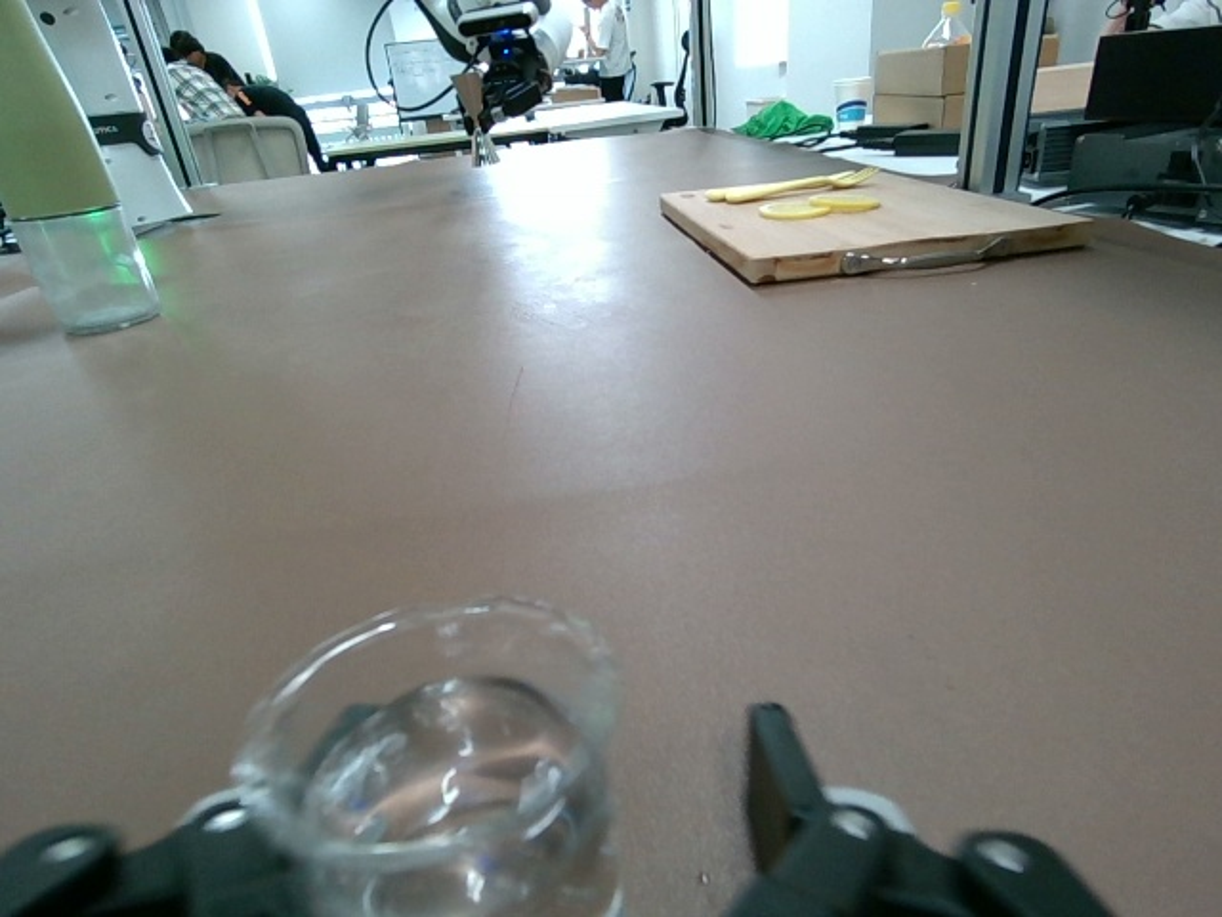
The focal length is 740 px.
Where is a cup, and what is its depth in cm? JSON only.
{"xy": [422, 763], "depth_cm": 13.9}
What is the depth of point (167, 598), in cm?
22.9
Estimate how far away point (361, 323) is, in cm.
49.6
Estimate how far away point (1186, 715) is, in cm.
15.5
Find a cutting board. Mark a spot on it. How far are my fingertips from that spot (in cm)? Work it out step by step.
Where the fingertips would meet: pixel (567, 731), depth ≈ 16.4 cm
Cutting board: pixel (927, 224), depth ≈ 52.5 cm
Forward = object depth − fingertip depth = 52.5 − 16.4 = 36.1 cm
Right of the fingertips ≈ 23.3 cm
Down from the fingertips ≈ -22.9 cm
Straight-line distance = √(forward² + right² + down²) = √(36.1² + 23.3² + (-22.9)²) = 48.7 cm
